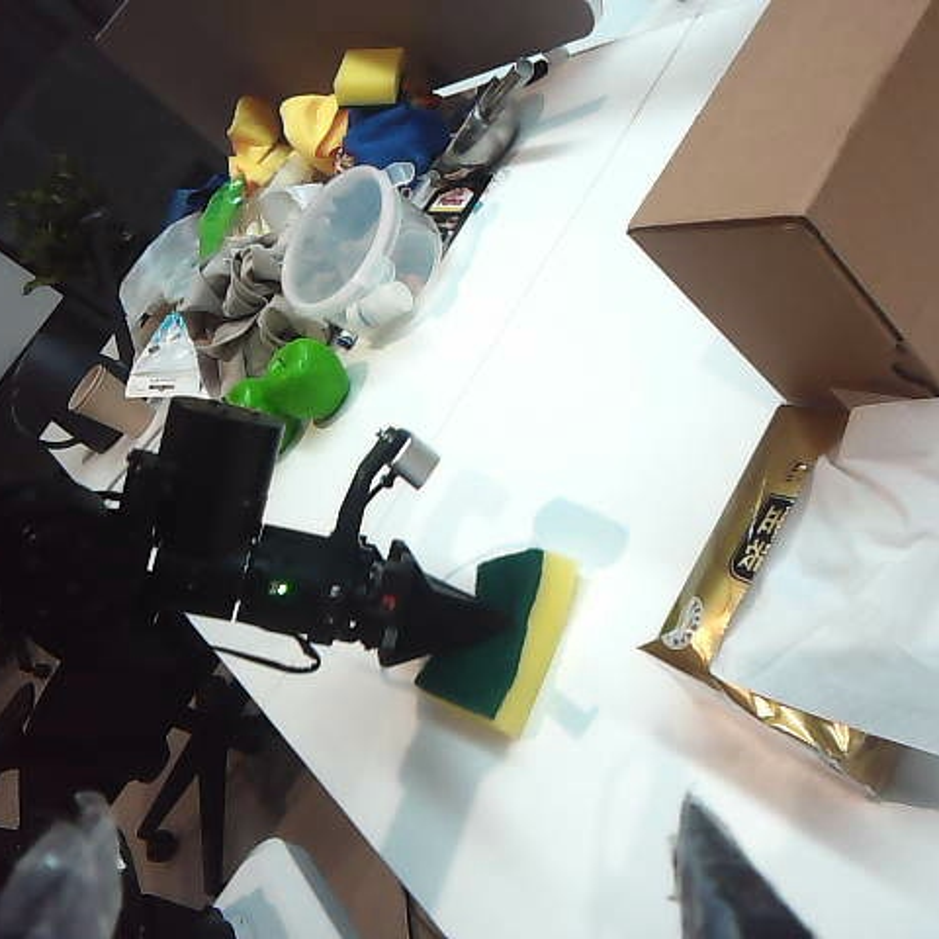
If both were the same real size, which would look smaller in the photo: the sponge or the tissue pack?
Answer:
The sponge
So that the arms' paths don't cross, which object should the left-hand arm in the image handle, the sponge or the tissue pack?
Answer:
The sponge
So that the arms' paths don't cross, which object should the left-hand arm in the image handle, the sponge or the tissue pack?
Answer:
The sponge
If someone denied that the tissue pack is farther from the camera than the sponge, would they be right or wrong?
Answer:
Right
